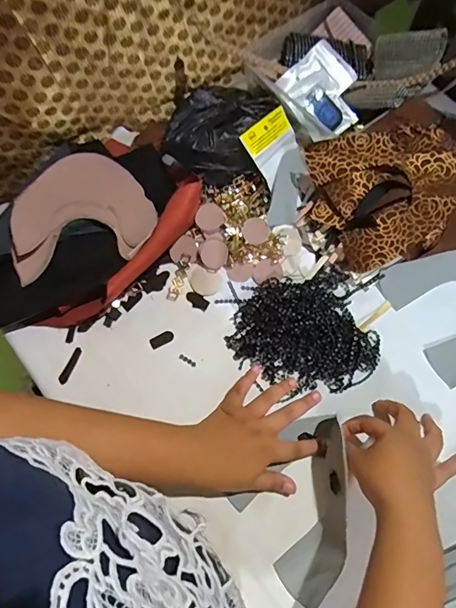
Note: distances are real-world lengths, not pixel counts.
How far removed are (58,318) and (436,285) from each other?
456 mm

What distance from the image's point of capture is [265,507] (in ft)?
1.433

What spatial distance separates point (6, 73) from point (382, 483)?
553mm

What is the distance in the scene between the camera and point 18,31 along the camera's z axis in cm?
44.1

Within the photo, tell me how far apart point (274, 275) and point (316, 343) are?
0.101 m

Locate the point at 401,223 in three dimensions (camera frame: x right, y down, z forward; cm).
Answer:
(19.4, -9.0, 48.3)

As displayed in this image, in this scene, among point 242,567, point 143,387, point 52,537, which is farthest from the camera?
point 143,387

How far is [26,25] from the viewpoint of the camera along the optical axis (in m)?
0.443

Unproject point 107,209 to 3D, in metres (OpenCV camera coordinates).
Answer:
(-0.152, -0.120, 0.547)

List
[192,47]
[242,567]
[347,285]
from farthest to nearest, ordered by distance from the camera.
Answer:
[192,47] > [347,285] > [242,567]

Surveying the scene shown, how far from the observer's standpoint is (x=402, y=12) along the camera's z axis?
832 millimetres

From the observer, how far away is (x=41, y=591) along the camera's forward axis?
0.160 meters

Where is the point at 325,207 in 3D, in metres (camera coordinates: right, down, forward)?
(0.116, -0.116, 0.518)

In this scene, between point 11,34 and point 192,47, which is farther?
point 192,47

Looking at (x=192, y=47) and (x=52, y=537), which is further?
(x=192, y=47)

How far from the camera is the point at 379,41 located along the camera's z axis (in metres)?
0.586

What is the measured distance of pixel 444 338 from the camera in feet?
1.676

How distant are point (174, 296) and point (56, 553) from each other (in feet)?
1.199

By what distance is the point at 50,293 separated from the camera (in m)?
0.488

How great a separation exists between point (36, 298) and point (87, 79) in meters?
0.278

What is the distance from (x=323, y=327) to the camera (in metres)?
0.478

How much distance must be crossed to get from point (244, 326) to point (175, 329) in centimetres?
8.0

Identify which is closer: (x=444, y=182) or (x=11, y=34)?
(x=11, y=34)
